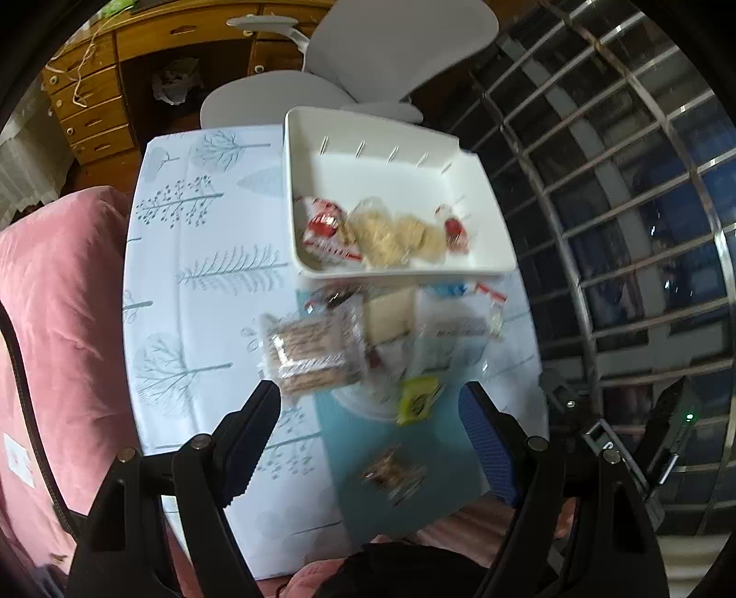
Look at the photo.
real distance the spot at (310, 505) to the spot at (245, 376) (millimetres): 189
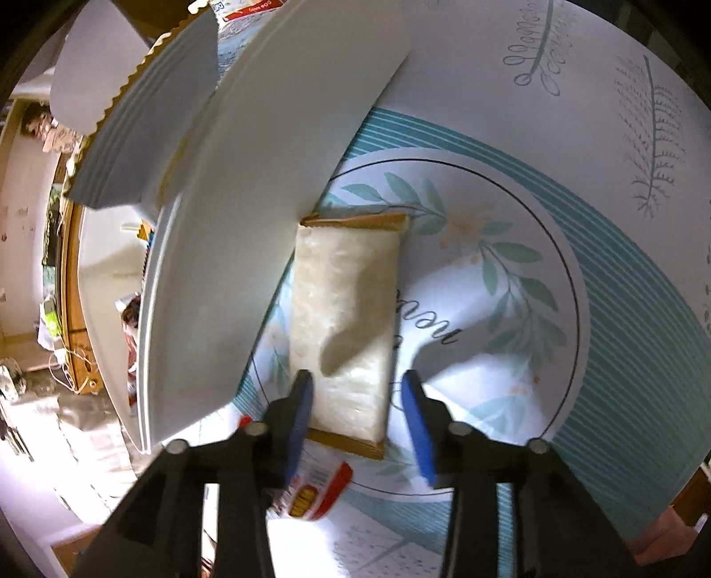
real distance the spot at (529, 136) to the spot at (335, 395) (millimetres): 169
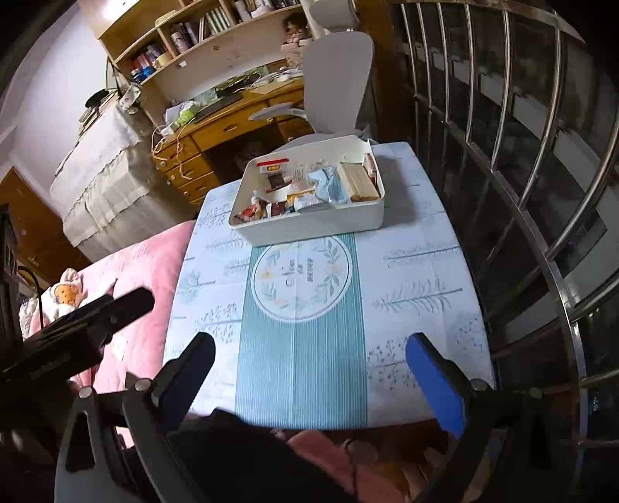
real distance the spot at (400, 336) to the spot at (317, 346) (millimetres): 140
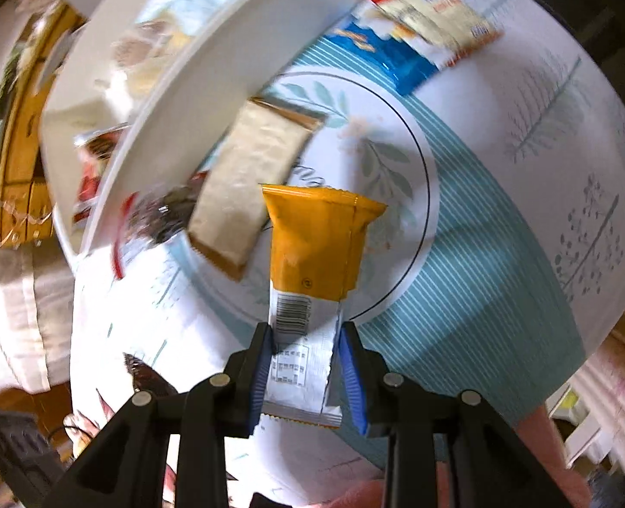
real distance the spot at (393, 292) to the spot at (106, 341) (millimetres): 372
